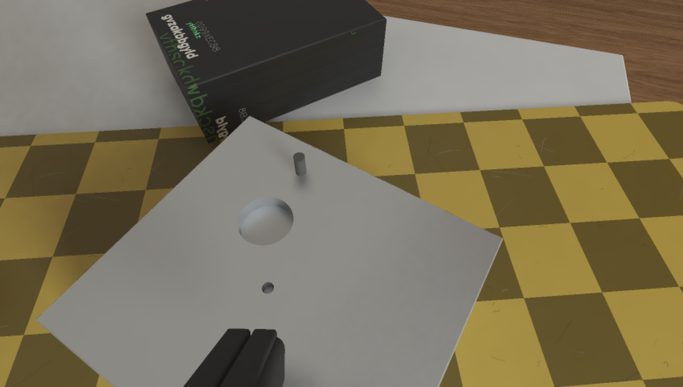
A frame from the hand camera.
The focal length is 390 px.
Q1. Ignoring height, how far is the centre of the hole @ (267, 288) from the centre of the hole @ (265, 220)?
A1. ~29 millimeters

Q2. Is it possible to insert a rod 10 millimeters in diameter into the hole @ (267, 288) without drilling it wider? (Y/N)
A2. N

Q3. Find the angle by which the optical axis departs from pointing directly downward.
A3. ~34 degrees

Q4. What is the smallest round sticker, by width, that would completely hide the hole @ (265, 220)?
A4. ~23 millimeters

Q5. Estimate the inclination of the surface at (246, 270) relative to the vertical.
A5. ~90 degrees

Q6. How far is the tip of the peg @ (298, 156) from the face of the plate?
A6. ~11 millimeters

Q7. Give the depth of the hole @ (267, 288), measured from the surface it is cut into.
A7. ~5 millimeters

